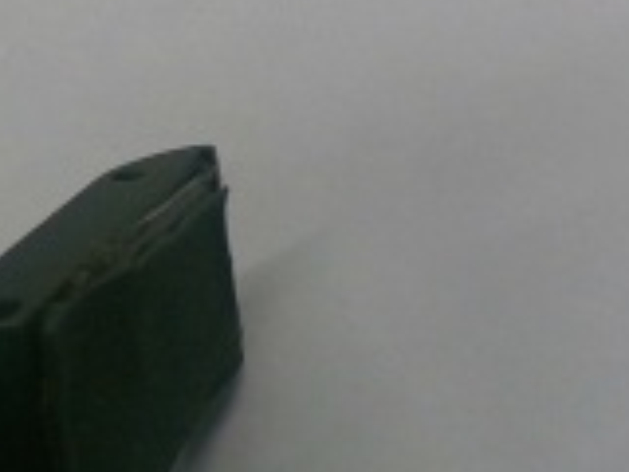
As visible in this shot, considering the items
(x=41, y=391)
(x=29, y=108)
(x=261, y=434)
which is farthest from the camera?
(x=29, y=108)

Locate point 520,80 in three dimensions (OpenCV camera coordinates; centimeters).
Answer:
(3.0, -2.3, 12.2)

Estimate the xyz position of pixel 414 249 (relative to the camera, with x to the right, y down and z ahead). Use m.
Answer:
(0.013, 0.002, 0.110)

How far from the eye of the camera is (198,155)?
94 mm

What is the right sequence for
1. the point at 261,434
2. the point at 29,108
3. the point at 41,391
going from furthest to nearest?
the point at 29,108 → the point at 261,434 → the point at 41,391

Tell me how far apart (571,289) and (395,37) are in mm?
50

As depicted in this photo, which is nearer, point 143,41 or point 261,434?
point 261,434

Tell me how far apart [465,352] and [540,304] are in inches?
0.44

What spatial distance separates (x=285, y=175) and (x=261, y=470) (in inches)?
1.58

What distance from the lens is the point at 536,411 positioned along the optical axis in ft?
0.312

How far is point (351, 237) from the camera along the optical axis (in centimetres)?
11.2

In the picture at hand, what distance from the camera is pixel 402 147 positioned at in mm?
119

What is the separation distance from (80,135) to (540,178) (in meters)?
0.064

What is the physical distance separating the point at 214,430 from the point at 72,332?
38 mm

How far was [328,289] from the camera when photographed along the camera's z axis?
10.9 cm

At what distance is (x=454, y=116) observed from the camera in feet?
0.395

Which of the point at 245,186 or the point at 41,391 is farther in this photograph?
the point at 245,186

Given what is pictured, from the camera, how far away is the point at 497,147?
116 millimetres

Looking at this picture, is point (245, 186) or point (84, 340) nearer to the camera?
point (84, 340)

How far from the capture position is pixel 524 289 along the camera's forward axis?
104mm

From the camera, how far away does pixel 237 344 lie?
4.11 inches

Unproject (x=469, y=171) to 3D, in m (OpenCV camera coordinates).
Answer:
(0.021, -0.009, 0.115)

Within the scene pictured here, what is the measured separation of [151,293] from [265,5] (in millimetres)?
74
